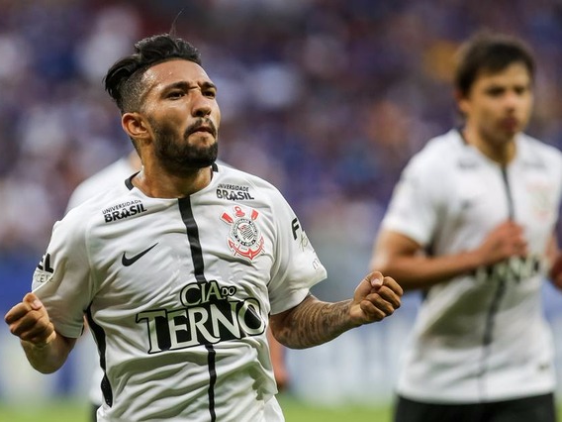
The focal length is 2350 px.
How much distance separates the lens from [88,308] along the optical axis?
828cm

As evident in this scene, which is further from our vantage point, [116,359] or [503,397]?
[503,397]

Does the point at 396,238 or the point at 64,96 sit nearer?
the point at 396,238

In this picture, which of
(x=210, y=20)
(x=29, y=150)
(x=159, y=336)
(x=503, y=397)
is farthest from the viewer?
(x=210, y=20)

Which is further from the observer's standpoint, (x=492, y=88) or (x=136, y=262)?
(x=492, y=88)

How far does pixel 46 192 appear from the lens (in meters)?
30.4

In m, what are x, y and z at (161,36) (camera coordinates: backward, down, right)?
(-8.49, -0.63, -0.43)

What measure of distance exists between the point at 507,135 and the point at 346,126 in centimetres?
2362

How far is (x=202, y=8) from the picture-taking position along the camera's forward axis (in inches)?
1488

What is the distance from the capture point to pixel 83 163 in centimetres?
3192

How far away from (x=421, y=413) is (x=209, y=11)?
26.7 meters

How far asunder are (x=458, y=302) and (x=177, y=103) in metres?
3.64

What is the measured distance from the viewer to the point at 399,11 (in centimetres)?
3862

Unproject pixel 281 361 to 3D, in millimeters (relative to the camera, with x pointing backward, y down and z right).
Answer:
(-12586, 802, 3)

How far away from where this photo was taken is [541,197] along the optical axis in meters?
11.7

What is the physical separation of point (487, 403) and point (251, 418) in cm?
333

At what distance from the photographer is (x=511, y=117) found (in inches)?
455

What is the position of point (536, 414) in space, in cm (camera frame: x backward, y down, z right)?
(-1117, 97, 121)

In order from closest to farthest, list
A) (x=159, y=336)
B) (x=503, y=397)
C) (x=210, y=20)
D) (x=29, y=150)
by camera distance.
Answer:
(x=159, y=336) < (x=503, y=397) < (x=29, y=150) < (x=210, y=20)

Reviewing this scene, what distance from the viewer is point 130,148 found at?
91.3 ft

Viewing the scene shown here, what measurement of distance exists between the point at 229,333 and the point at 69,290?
57 cm

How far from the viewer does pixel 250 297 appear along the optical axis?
8.23 meters

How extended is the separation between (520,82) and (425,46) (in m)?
26.1
